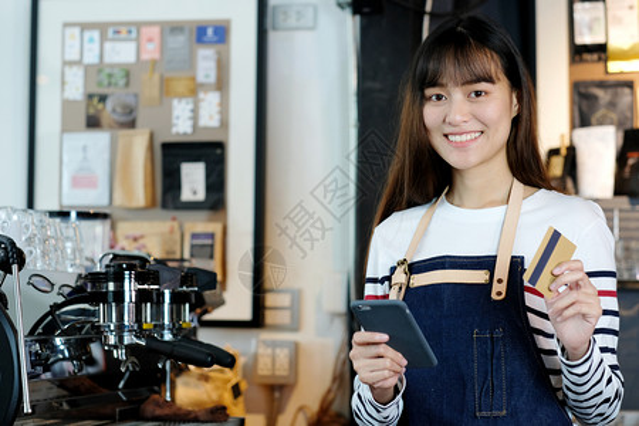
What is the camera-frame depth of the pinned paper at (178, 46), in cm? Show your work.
Edges: (177, 25), (177, 71)
Actual size across the line of sight ≈ 15.5 cm
Size in the image = 71 - 25 = 46 px
Focal length ≈ 820 px
Distance from the camera = focal length * actual size / size in the image = 820 * 15.5 / 46 = 276.3 cm
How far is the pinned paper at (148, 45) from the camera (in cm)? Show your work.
Edges: (149, 25), (149, 60)
Actual size across the line of sight ≈ 12.0 cm
Size in the image = 60 - 25 = 35 px
Distance from the camera = focal length * actual size / size in the image = 820 * 12.0 / 35 = 281.1 cm
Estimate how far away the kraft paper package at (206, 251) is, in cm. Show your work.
Edges: (223, 223), (223, 287)
Actual size across the line of sight ≈ 21.6 cm
Size in the image = 287 - 223 = 64 px
Distance from the camera = focal length * actual size / size in the image = 820 * 21.6 / 64 = 276.8 cm
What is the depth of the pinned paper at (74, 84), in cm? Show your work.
Edges: (73, 65), (73, 100)
Actual size across the line of sight ≈ 12.3 cm
Size in the image = 100 - 65 = 35 px
Distance from the camera = focal length * actual size / size in the image = 820 * 12.3 / 35 = 288.2 cm
